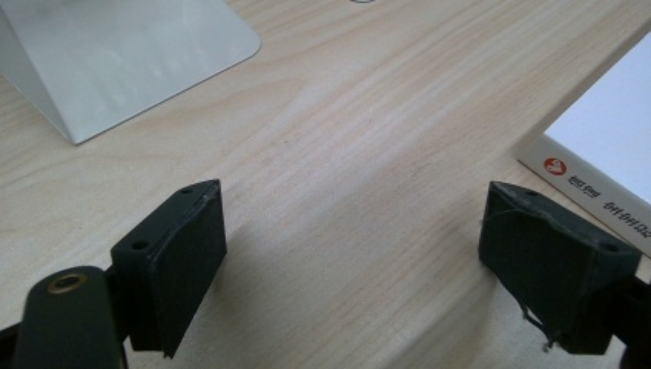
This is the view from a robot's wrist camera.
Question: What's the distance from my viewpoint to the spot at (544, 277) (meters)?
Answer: ~0.069 meters.

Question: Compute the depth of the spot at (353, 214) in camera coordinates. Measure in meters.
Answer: ~0.109 meters.

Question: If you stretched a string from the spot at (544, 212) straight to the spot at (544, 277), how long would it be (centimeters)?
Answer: ~1.4 centimeters.

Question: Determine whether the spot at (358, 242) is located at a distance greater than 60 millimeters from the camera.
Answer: Yes.

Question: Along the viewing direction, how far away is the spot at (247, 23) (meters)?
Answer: ~0.153 meters.

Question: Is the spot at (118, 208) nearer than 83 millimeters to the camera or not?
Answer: No.

